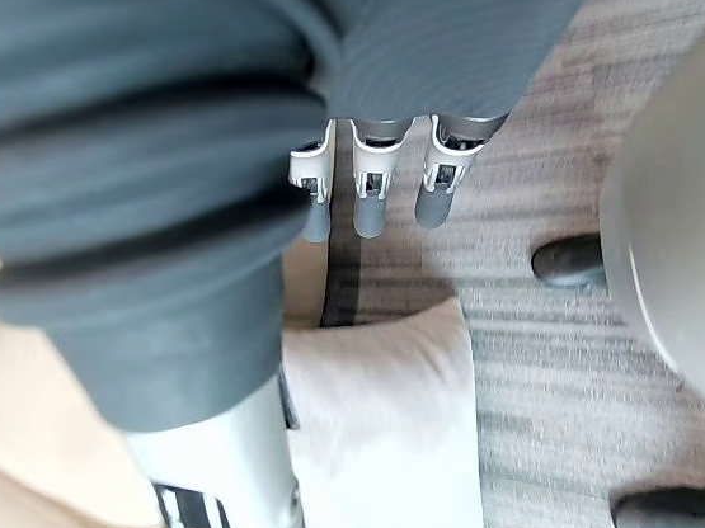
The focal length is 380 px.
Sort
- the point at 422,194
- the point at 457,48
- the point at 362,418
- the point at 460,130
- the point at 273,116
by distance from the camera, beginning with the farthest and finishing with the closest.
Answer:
1. the point at 362,418
2. the point at 422,194
3. the point at 460,130
4. the point at 457,48
5. the point at 273,116

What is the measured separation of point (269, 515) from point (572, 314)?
565 mm

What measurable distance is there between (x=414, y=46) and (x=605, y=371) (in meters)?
0.584

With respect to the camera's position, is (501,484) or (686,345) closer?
(686,345)

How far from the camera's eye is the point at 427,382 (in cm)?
46.8

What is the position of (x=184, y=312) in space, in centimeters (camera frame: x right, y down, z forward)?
(-2.4, 0.7, 5.4)

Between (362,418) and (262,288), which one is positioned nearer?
(262,288)

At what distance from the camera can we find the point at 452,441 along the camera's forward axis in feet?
1.588

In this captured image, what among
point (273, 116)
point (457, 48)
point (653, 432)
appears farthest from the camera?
point (653, 432)

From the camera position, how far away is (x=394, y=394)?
1.389 feet

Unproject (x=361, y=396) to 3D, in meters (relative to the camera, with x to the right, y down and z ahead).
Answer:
(0.009, 0.138, 0.399)

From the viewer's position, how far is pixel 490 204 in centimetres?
59.3

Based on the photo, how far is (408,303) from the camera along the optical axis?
0.637m

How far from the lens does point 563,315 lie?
1.785ft

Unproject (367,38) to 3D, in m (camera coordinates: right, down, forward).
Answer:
(0.003, -0.038, 0.065)

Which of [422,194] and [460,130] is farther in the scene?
[422,194]

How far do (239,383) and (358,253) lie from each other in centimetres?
61.9

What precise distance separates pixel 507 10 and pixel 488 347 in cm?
57.0

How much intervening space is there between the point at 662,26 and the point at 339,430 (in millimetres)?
656

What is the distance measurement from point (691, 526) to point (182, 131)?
675mm

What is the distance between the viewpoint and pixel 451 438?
18.95 inches

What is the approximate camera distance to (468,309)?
598 mm

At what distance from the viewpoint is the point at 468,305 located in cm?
59.8
